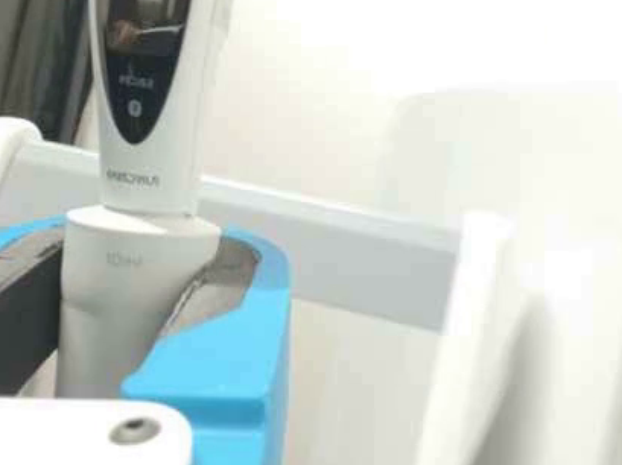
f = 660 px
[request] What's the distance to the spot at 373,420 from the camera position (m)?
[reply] 0.503
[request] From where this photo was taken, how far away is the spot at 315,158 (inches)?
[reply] 43.7
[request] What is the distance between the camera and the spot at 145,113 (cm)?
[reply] 11.4
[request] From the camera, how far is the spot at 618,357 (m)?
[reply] 0.278
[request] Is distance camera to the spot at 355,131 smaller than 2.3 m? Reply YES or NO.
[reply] YES
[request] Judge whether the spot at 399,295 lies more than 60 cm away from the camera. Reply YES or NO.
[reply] NO
